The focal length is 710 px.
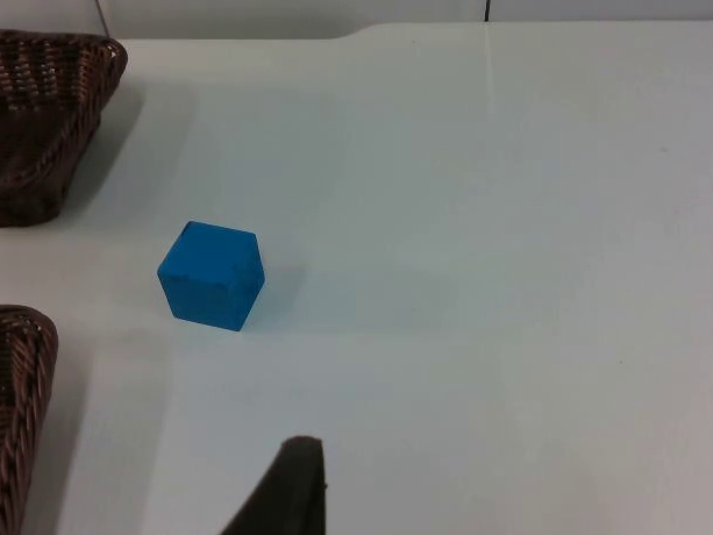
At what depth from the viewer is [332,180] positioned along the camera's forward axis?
1.897ft

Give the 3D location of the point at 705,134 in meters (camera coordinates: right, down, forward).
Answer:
(0.290, -0.110, 0.599)

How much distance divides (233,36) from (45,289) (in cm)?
36.8

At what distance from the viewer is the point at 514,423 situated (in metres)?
0.424

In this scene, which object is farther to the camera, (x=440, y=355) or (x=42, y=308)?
(x=42, y=308)

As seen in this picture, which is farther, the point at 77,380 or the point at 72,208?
the point at 72,208

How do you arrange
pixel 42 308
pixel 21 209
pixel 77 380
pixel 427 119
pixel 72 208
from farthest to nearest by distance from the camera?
pixel 427 119 > pixel 72 208 > pixel 21 209 > pixel 42 308 > pixel 77 380

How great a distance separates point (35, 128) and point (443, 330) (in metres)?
0.393

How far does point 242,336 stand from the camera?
0.475 meters

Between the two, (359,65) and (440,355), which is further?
(359,65)

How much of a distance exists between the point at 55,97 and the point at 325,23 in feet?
0.904

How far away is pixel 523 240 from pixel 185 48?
0.404 m

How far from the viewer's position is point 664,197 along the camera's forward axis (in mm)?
550

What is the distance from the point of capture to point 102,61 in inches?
23.34

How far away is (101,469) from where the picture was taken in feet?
1.359

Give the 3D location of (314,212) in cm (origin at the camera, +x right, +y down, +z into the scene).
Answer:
(-3.3, -4.3, 55.4)

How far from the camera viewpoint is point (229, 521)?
390 mm

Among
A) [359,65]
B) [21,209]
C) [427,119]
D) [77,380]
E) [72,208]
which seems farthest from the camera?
[359,65]

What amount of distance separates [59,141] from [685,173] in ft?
1.563

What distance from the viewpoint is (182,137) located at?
62.3cm

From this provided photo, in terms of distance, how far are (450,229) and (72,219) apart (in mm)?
293

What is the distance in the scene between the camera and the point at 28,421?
14.44 inches

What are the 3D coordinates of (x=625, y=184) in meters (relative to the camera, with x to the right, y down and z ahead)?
(0.210, -0.065, 0.562)
